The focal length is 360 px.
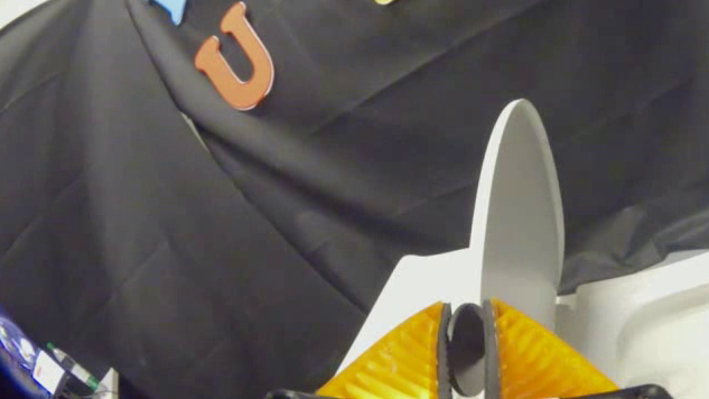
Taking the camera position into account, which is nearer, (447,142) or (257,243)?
(447,142)

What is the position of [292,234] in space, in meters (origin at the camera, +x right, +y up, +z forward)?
(-0.246, -0.158, 1.397)

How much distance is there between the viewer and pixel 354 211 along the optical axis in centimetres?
127.0

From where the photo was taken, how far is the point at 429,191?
3.671ft

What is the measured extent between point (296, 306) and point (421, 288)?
0.904m

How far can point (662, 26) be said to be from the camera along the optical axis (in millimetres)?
502

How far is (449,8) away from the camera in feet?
2.349

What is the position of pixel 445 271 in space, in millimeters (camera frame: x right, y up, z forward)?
(138, -134, 554)

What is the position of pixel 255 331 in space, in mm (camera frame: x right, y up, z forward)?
(-406, -557, 1236)

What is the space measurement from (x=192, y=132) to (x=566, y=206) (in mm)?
1348

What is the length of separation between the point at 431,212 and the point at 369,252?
0.360 meters

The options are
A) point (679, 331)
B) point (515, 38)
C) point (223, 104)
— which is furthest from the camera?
point (223, 104)

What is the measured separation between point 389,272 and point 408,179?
1.615ft

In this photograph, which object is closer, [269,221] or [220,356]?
[220,356]

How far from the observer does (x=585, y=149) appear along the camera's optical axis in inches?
32.05

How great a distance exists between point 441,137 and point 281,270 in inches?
32.54

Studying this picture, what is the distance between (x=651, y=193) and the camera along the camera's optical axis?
0.799m

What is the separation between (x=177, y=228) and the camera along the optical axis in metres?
1.183

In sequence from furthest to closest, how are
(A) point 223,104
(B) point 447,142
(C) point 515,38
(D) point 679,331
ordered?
(A) point 223,104, (B) point 447,142, (C) point 515,38, (D) point 679,331

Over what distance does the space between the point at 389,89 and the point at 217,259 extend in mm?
899

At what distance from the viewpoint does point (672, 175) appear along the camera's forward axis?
732 mm

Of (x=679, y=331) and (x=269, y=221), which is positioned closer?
(x=679, y=331)

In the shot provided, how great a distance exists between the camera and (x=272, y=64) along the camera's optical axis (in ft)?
3.385
